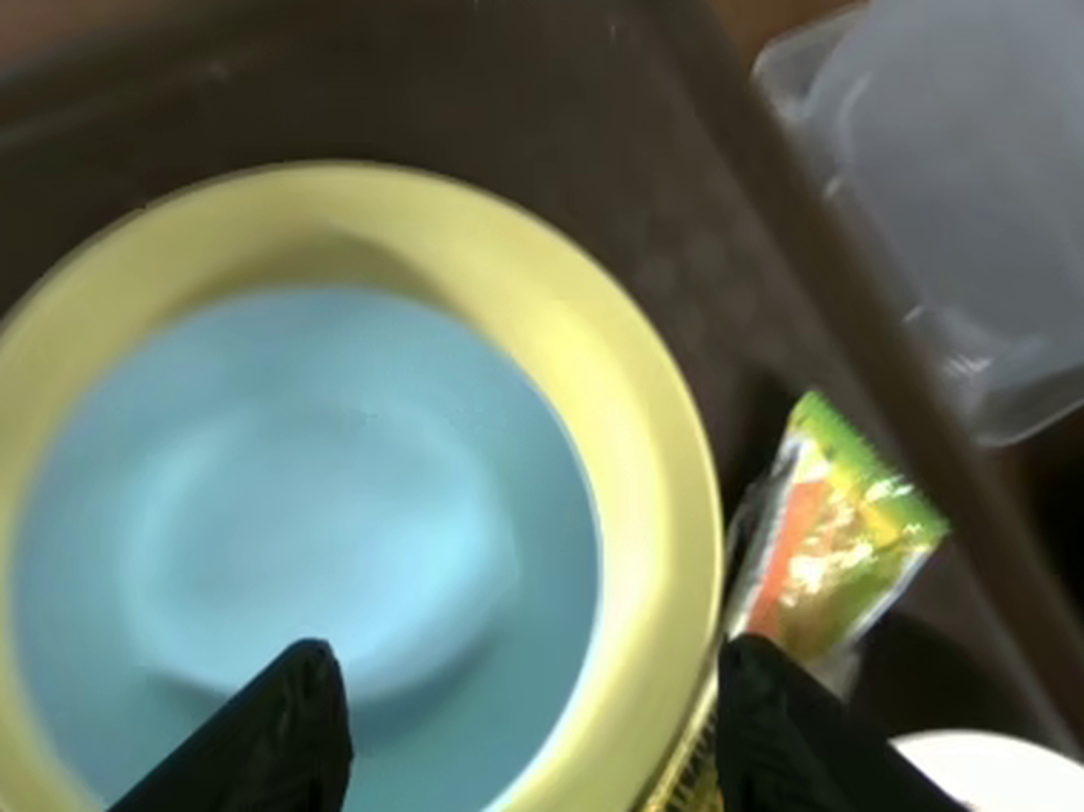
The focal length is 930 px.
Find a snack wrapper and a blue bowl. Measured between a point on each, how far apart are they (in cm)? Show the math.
Snack wrapper: at (839, 530), depth ~ 24.2 cm
Blue bowl: at (313, 481), depth ~ 23.6 cm
Difference across the image ~ 13.6 cm
Depth difference = 24.2 - 23.6 = 0.6 cm
Distance = sqrt(difference across the image**2 + depth difference**2) = sqrt(13.6**2 + 0.6**2) = 13.6 cm
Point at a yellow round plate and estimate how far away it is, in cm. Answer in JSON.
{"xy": [393, 230], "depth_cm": 24.7}
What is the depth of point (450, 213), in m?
0.246
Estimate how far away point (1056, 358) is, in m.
0.274
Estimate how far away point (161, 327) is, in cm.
23.7
